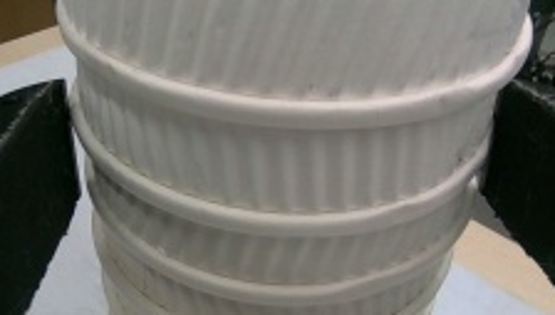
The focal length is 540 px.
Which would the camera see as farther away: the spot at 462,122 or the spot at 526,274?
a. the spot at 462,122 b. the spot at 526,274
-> b.
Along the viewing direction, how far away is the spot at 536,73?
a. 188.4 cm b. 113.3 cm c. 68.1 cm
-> a.
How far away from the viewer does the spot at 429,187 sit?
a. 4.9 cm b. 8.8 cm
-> b.
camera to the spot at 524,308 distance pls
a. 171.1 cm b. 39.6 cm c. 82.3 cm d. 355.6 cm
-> b.
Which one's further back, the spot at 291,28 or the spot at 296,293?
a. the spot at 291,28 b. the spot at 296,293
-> b.
